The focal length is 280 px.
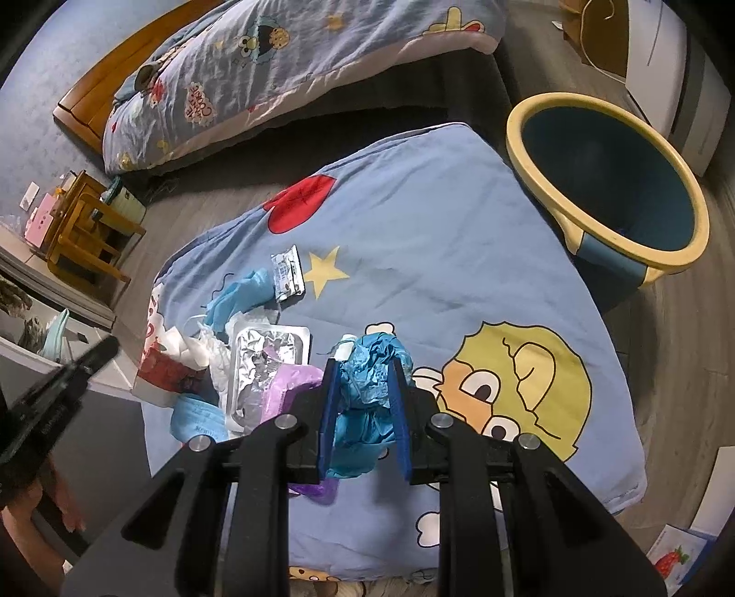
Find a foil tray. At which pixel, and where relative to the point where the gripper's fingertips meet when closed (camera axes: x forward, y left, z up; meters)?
(266, 358), offset (0.091, 0.081, -0.011)

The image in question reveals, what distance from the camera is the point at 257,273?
0.259 m

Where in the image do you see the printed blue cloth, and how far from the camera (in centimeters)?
(414, 220), 25.0 centimeters

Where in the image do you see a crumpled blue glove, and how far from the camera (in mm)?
(367,395), 127 mm

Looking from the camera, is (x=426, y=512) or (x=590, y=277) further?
(x=590, y=277)

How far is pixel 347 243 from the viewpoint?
26.5cm

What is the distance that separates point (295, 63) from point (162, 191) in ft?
3.965

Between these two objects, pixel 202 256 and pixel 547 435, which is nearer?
pixel 547 435

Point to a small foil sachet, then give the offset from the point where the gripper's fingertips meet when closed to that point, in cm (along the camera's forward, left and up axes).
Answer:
(287, 272), offset (14.2, 7.6, 6.5)

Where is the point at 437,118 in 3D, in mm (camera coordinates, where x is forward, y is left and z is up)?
(628, -198, 491)

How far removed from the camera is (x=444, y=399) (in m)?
0.186

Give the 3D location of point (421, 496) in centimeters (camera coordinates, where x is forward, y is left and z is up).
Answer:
(16.1, -4.1, -13.7)

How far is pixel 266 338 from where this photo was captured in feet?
0.761

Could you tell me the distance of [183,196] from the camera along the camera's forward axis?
988 millimetres

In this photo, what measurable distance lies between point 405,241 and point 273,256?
14.0cm

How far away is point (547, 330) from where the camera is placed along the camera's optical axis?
173 mm

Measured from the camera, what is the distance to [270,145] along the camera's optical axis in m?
0.842

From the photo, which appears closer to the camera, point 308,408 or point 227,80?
point 308,408

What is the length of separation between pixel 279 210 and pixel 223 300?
12.4cm

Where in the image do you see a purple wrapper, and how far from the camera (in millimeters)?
(293, 381), 199 millimeters

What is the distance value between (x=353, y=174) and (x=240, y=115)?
53.0 cm

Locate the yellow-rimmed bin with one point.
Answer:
[606,183]

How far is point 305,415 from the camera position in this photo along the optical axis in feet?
0.272
